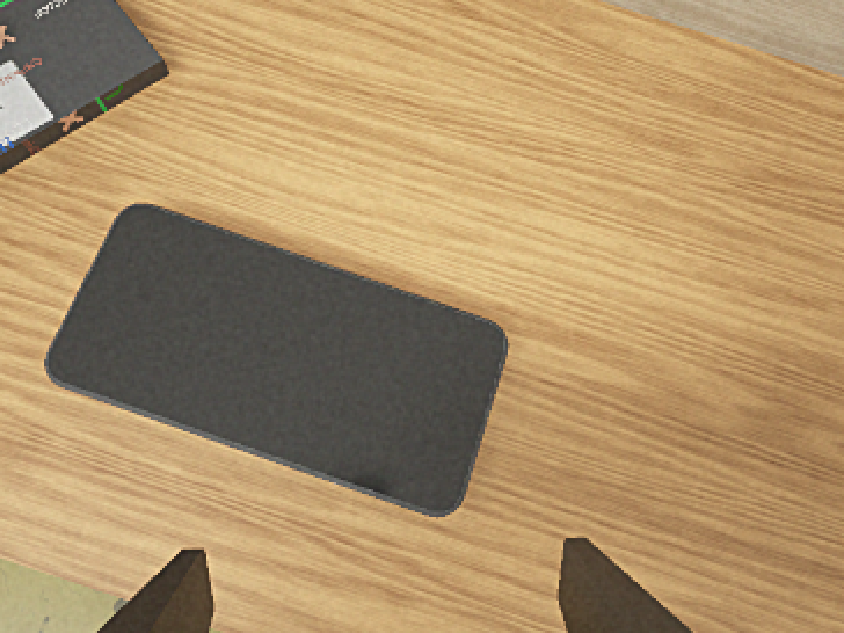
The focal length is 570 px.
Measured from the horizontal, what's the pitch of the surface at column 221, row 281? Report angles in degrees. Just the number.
0
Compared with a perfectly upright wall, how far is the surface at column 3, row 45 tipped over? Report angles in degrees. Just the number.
90
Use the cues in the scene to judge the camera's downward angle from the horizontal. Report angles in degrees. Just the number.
71
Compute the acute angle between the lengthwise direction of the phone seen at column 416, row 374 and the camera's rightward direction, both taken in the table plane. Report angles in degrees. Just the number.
18
